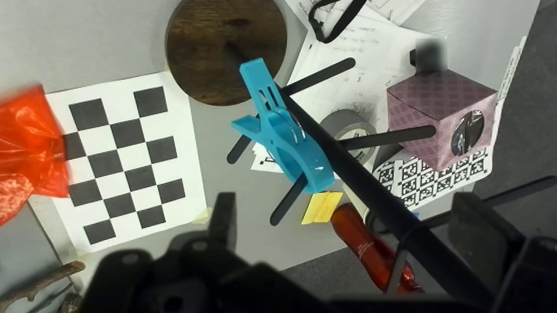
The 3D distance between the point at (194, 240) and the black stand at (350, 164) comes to 8 inches.
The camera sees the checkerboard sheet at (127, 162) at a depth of 22 inches.
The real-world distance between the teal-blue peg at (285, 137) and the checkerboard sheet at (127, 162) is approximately 13 inches.
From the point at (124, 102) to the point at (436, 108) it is 18 inches.
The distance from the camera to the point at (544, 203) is 116 inches.
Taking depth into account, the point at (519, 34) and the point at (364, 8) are 15 inches apart.
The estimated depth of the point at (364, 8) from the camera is 23 inches.
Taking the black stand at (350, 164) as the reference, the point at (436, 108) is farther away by 13 inches.
